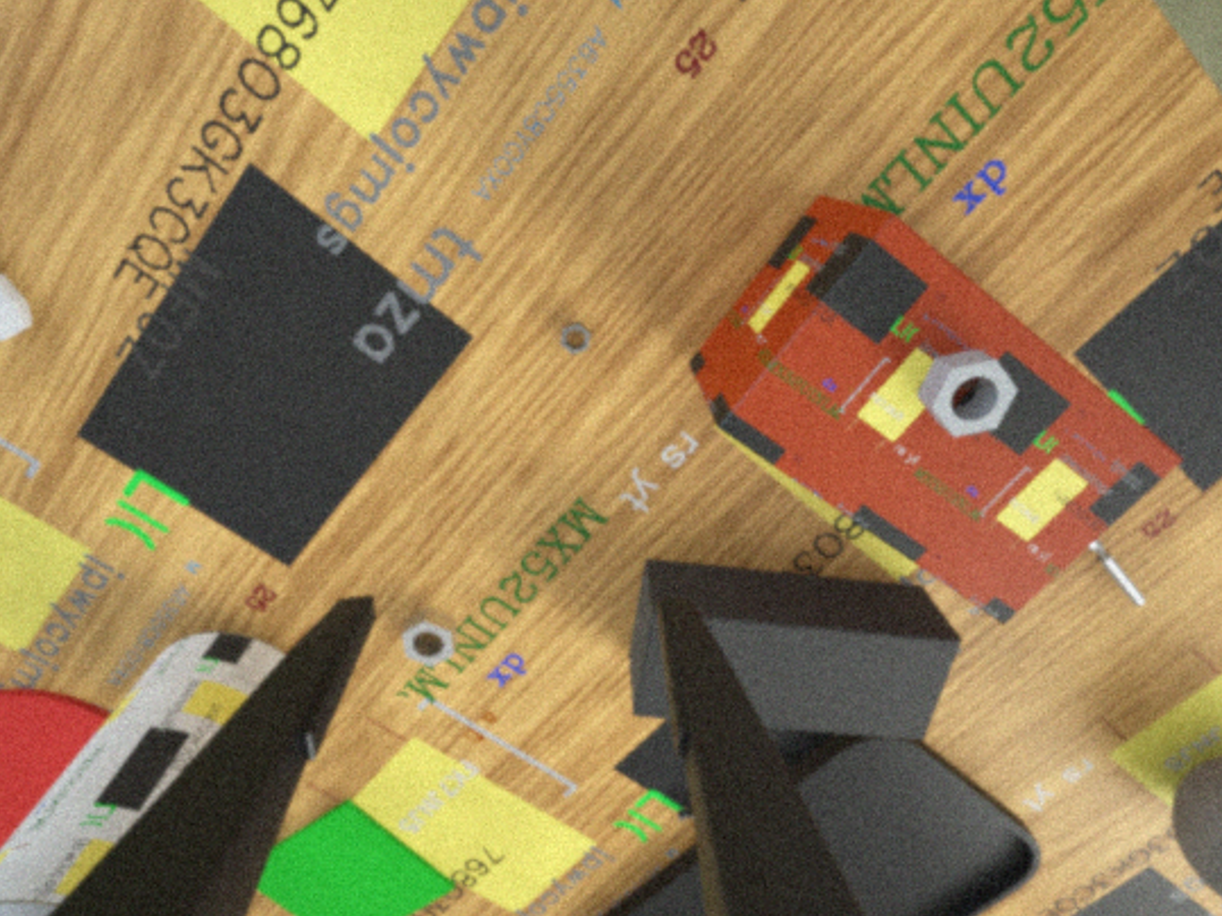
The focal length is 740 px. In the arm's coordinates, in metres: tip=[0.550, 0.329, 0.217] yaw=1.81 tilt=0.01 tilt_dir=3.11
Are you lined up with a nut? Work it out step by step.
Nut: pixel (574, 348)
Spot straight below the gripper: (557, 336)
Offset right in the picture ≈ 0.007 m
Offset up in the picture ≈ -0.003 m
Picture right, in the arm's axes = (cos(yaw), sin(yaw)) = (cos(1.81), sin(1.81)) = (-0.237, 0.972)
Picture up, in the arm's axes = (-sin(yaw), cos(yaw)) = (-0.972, -0.237)
Move = offset right * picture right + offset up * picture up = 0.007 * (-0.237, 0.972) + (-0.003) * (-0.972, -0.237) = (0.001, 0.008) m
Goal = tip + move = (0.550, 0.329) + (0.001, 0.008) = (0.551, 0.337) m
Length of the move = sqrt(0.001^2 + 0.008^2) = 0.008 m
Lined up (within 0.02 m)? 0.008 < 0.02, so yes
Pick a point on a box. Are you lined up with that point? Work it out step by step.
Box: pixel (864, 427)
Spot straight below the gripper: (557, 336)
Offset right in the picture ≈ 0.088 m
Offset up in the picture ≈ -0.007 m
Picture right, in the arm's axes = (cos(yaw), sin(yaw)) = (cos(1.81), sin(1.81)) = (-0.237, 0.972)
Picture up, in the arm's axes = (-sin(yaw), cos(yaw)) = (-0.972, -0.237)
Move = offset right * picture right + offset up * picture up = 0.088 * (-0.237, 0.972) + (-0.007) * (-0.972, -0.237) = (-0.014, 0.087) m
Goal = tip + move = (0.550, 0.329) + (-0.014, 0.087) = (0.536, 0.416) m
Length of the move = sqrt((-0.014)^2 + 0.087^2) = 0.088 m
Lined up (within 0.02 m)? 0.088 >= 0.02, so no
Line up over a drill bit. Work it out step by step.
Drill bit: pixel (1116, 574)
Spot straight below the gripper: (557, 336)
Offset right in the picture ≈ 0.225 m
Offset up in the picture ≈ -0.093 m
Picture right, in the arm's axes = (cos(yaw), sin(yaw)) = (cos(1.81), sin(1.81)) = (-0.237, 0.972)
Picture up, in the arm's axes = (-sin(yaw), cos(yaw)) = (-0.972, -0.237)
Move = offset right * picture right + offset up * picture up = 0.225 * (-0.237, 0.972) + (-0.093) * (-0.972, -0.237) = (0.037, 0.241) m
Goal = tip + move = (0.550, 0.329) + (0.037, 0.241) = (0.587, 0.570) m
Length of the move = sqrt(0.037^2 + 0.241^2) = 0.244 m
Lined up before moving (within 0.02 m)? 0.244 >= 0.02, so no
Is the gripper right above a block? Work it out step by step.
Block: pixel (805, 647)
Spot straight below the gripper: (557, 336)
Offset right in the picture ≈ 0.091 m
Offset up in the picture ≈ -0.104 m
Picture right, in the arm's axes = (cos(yaw), sin(yaw)) = (cos(1.81), sin(1.81)) = (-0.237, 0.972)
Picture up, in the arm's axes = (-sin(yaw), cos(yaw)) = (-0.972, -0.237)
Move = offset right * picture right + offset up * picture up = 0.091 * (-0.237, 0.972) + (-0.104) * (-0.972, -0.237) = (0.080, 0.113) m
Goal = tip + move = (0.550, 0.329) + (0.080, 0.113) = (0.630, 0.442) m
Length of the move = sqrt(0.080^2 + 0.113^2) = 0.138 m
Lined up (within 0.02 m)? 0.138 >= 0.02, so no
